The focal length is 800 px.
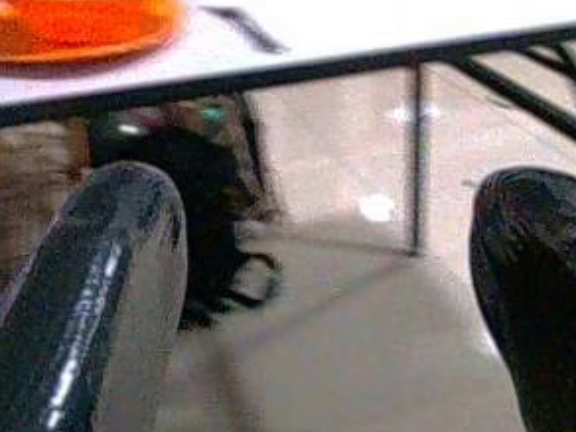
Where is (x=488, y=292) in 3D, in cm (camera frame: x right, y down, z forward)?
(2.4, 0.9, 9.8)

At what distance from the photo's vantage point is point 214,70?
0.616 metres

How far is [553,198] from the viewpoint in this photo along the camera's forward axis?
0.280ft

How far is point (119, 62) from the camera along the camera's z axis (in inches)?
24.89

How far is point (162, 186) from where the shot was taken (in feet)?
0.304

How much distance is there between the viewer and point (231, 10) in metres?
0.743

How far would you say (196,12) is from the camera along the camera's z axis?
0.741 metres

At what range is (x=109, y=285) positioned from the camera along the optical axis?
71 millimetres

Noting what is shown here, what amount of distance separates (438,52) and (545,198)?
0.600 meters

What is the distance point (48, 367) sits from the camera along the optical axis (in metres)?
0.062

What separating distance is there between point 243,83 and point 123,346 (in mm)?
567

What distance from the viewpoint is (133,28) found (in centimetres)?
63.7

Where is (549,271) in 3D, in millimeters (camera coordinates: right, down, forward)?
(25, 5, 79)

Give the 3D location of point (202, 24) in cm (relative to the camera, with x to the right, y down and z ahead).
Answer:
(-7.7, -17.3, 71.1)
